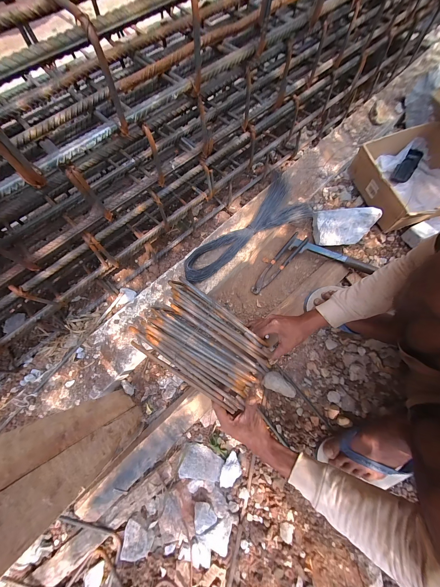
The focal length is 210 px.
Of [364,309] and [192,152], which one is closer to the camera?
[192,152]

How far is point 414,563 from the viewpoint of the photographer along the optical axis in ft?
0.892

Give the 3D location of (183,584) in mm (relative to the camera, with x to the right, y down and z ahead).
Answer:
(-73, 576, 416)

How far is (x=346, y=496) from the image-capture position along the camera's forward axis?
331 mm

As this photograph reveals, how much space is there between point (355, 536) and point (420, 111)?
1251 millimetres

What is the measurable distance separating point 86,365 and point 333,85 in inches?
43.08

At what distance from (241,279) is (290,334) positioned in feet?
0.802

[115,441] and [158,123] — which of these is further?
[115,441]

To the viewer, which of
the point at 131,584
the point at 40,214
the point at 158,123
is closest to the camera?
the point at 158,123

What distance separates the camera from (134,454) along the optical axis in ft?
1.515

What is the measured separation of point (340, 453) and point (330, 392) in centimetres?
12.5

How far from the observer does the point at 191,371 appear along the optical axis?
40.0 cm

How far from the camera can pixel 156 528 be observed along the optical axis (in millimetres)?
440

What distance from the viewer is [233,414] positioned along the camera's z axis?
0.413m

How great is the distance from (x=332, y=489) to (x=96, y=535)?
19.11 inches

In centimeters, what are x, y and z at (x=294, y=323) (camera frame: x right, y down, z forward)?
(16.4, 6.7, 46.2)

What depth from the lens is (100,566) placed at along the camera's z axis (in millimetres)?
435

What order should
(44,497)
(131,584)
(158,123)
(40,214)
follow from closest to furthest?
1. (44,497)
2. (158,123)
3. (40,214)
4. (131,584)

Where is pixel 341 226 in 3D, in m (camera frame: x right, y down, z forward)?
(0.344, -0.188, 0.593)

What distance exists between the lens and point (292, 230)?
67.5 centimetres

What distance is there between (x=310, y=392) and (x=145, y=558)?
1.648ft

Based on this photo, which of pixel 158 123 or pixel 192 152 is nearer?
pixel 158 123

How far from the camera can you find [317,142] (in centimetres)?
72.9
